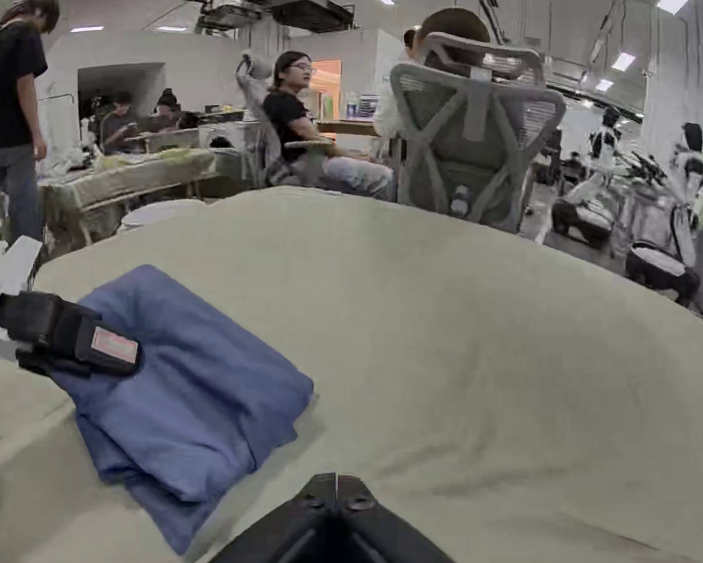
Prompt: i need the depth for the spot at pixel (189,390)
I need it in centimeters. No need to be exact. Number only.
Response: 22

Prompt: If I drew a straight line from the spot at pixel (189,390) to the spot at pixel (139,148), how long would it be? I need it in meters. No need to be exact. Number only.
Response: 3.47

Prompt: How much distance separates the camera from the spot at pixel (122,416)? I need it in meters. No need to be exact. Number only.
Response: 0.19

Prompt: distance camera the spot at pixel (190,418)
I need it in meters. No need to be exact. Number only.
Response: 0.21

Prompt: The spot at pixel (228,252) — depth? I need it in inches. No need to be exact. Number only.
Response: 24

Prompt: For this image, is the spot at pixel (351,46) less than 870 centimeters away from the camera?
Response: Yes

